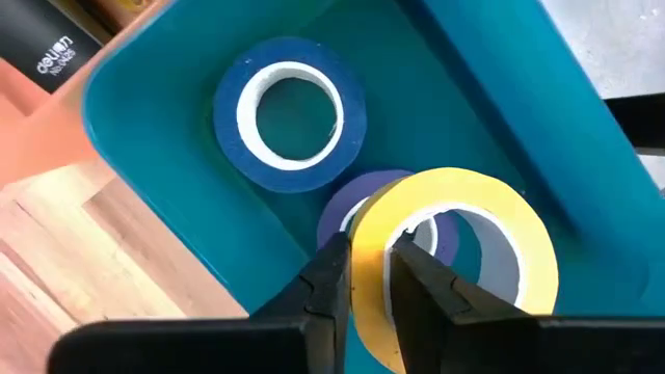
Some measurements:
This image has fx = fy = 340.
I want to know how far the point at x=348, y=60 is from the camera. Use metres. Tell me briefly.
I'd say 0.153 metres.

Give me the depth of the point at x=594, y=195. Use metres. Tell me briefly.
The depth is 0.136 metres.

Tell me the depth offset from the point at x=572, y=133 to the point at x=132, y=294. Use metres. Tell me briefly.
About 0.045 metres further away.

Based on this photo, what's the distance between the point at x=201, y=209 and the point at x=461, y=183? Use metres. Tell me briefly.
Close to 0.086 metres.

Give me the difference in range between the point at x=509, y=134 and the point at x=461, y=183, the first being farther. Use metres. Tell me briefly.
Estimated 0.054 metres.

How far are the point at x=132, y=294 and the point at x=348, y=60 from each other? Use metres. Tell me briefly.
Straight line: 0.157 metres.

What's the range from the camera to the point at x=201, y=209? Use metres. Tell me briefly.
Its depth is about 0.116 metres.

Tell me how far it is between the point at x=509, y=134 and the point at x=594, y=195. Use metres. Tell me briefly.
approx 0.042 metres

